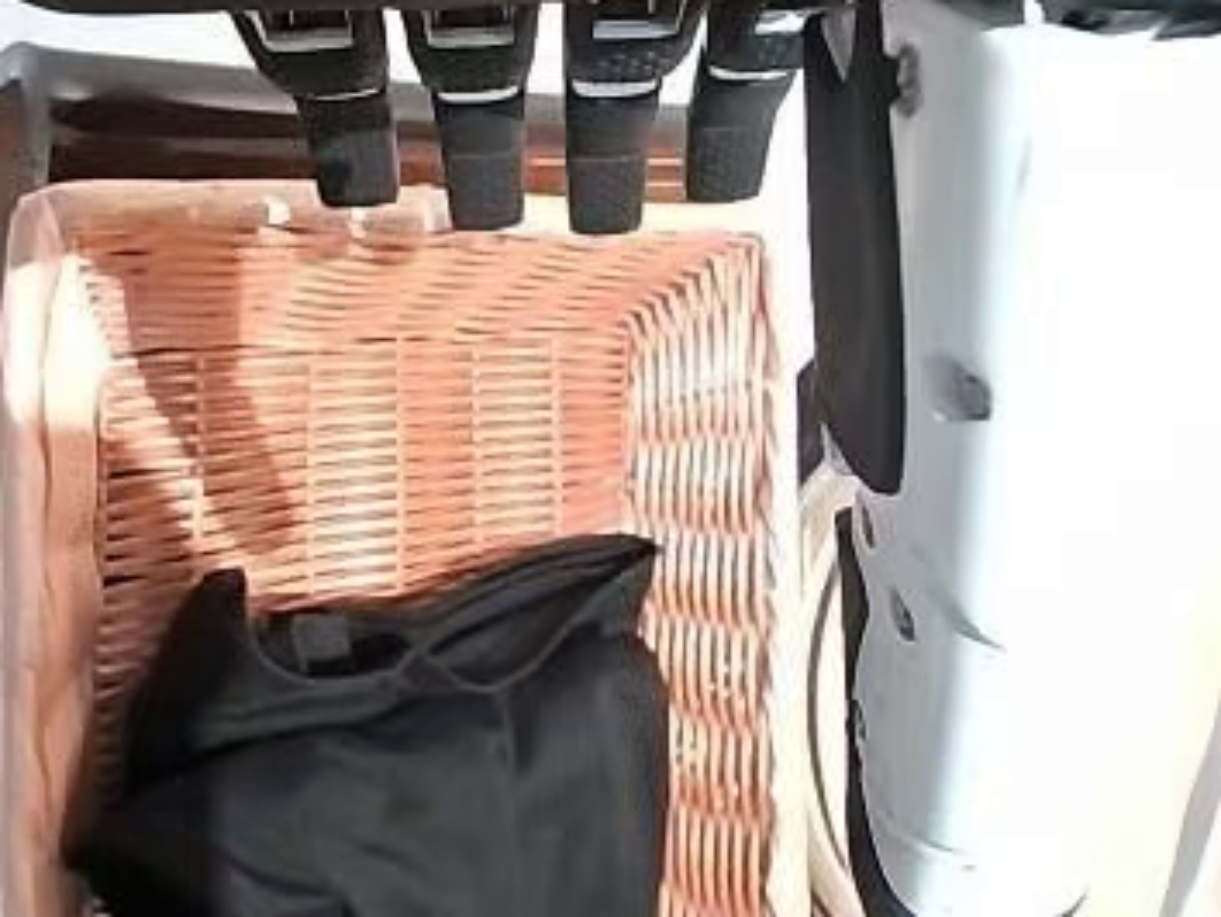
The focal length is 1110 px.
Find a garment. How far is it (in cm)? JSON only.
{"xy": [391, 870], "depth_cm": 29.8}
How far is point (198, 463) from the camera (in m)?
0.32
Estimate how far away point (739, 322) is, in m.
0.38
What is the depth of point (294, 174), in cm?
35.0
